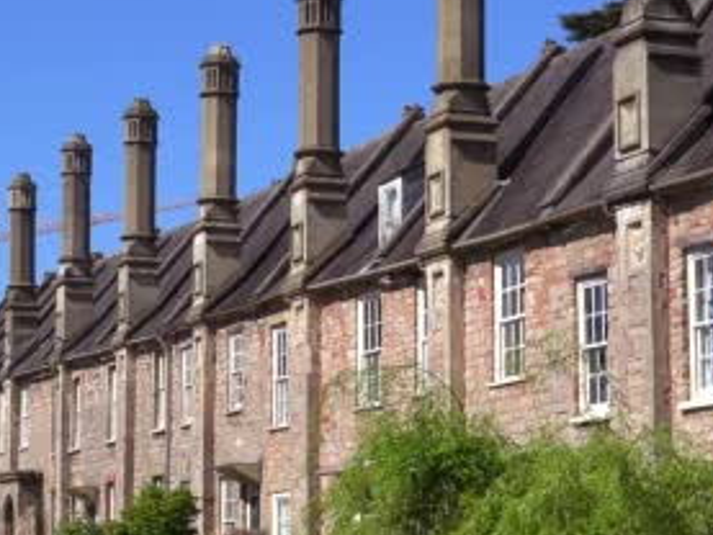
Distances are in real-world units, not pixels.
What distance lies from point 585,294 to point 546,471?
12122 millimetres

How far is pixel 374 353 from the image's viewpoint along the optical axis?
32539mm

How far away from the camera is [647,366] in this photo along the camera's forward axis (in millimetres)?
23822

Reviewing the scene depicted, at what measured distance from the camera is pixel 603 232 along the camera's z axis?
83.4 feet

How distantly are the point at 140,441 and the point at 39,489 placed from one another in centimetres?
1460

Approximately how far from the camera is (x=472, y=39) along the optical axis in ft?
102

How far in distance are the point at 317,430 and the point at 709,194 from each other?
12729 millimetres

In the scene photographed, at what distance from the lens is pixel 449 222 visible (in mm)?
29449

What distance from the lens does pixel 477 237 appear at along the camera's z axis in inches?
1108

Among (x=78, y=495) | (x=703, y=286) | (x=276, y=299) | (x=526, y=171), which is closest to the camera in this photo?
(x=703, y=286)

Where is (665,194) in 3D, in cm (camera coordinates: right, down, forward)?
(394, -93, 2397)

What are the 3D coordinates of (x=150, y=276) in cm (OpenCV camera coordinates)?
(-501, 22, 4559)

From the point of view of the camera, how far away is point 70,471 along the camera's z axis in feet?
162

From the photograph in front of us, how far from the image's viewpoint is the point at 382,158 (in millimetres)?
40676

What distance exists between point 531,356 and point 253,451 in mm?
12348

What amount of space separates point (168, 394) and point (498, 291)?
15833 millimetres

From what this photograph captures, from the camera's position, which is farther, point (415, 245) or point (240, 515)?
point (240, 515)

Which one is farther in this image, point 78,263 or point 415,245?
point 78,263

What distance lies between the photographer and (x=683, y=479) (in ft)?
46.4

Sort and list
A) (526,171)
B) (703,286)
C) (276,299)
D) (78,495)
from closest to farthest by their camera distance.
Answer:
(703,286) < (526,171) < (276,299) < (78,495)

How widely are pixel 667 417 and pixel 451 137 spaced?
26.2 feet

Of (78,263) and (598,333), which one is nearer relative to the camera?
(598,333)

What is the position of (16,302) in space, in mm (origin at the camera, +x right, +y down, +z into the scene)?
(-10319, 1055, 56871)
